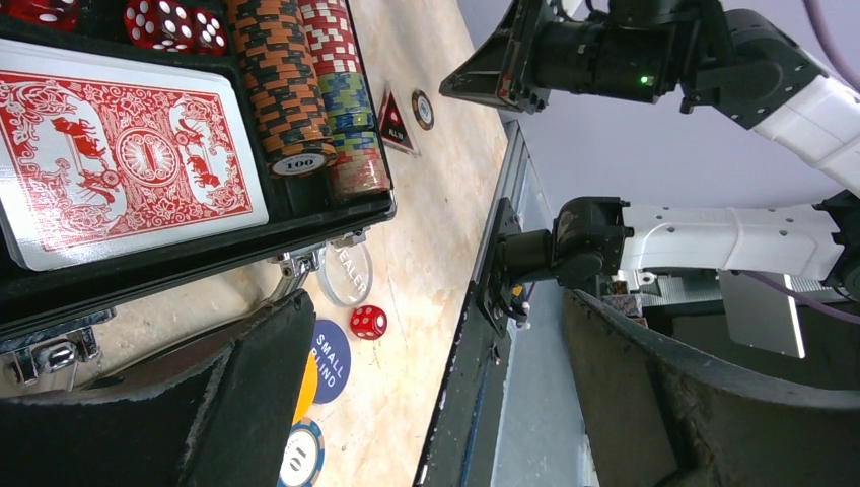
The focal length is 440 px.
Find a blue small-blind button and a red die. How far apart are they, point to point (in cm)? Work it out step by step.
Blue small-blind button: pixel (330, 360), depth ≈ 26.1 cm
Red die: pixel (368, 322), depth ≈ 28.3 cm
Gap in the image plane ≈ 2.8 cm
Depth gap = 28.3 − 26.1 = 2.2 cm
Straight-line distance = √(gap in the image plane² + depth gap²) = √(2.8² + 2.2²) = 3.6 cm
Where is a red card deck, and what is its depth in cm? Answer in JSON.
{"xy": [122, 167], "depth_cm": 14.7}
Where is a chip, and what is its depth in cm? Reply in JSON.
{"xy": [302, 455], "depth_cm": 23.2}
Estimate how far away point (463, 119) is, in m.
0.542
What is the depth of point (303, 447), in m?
0.233
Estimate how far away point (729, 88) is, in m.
0.320
